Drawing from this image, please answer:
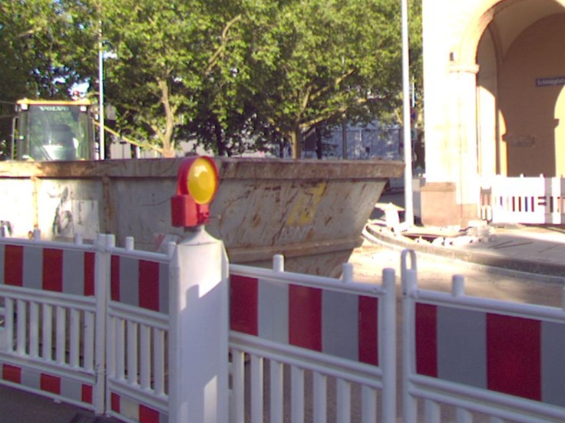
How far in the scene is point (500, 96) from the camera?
1815cm

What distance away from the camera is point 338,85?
153 feet

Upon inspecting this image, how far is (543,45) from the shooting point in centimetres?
1744

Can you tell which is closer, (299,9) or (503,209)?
(503,209)

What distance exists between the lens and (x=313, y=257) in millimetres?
5865

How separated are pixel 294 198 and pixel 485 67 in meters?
14.2

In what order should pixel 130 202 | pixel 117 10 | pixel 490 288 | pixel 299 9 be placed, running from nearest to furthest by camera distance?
pixel 130 202, pixel 490 288, pixel 117 10, pixel 299 9

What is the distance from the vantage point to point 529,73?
58.0ft

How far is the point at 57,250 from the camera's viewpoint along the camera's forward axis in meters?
6.16

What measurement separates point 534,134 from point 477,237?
505cm

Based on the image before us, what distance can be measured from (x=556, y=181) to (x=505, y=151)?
2961mm

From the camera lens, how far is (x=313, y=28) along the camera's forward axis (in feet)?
141

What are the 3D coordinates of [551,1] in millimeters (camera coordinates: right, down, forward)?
(5234, -3961, 14390)

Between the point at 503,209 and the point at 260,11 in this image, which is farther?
the point at 260,11

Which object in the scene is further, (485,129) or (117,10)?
(117,10)

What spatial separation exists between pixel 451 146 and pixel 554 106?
3.45 meters

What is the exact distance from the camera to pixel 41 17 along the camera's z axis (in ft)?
111

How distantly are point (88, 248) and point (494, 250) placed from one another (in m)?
8.50

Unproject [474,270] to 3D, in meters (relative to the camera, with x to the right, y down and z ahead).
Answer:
(3.01, 0.88, 11.89)

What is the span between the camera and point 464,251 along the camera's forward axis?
41.5ft

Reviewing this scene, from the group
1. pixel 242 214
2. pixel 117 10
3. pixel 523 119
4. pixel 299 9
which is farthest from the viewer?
pixel 299 9

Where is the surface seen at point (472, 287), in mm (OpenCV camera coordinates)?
(2612, 1010, 10476)

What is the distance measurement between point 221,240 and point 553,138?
14199 millimetres
